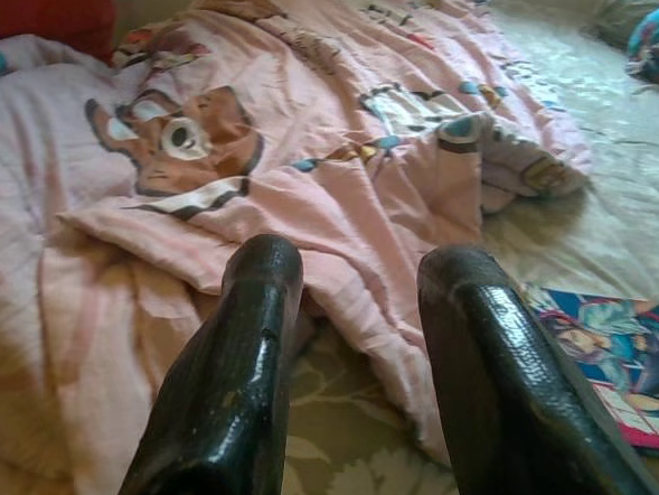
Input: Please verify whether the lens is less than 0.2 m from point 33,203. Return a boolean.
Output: false
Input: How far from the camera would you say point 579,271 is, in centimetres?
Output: Somewhere near 47.7 cm.
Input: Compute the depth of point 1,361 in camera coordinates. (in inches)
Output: About 9.4 in from the camera.
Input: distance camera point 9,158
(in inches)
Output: Point 9,158 sits about 12.4 in away.
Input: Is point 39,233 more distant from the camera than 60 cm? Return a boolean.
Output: false
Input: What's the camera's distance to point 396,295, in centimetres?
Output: Around 34.4 cm.
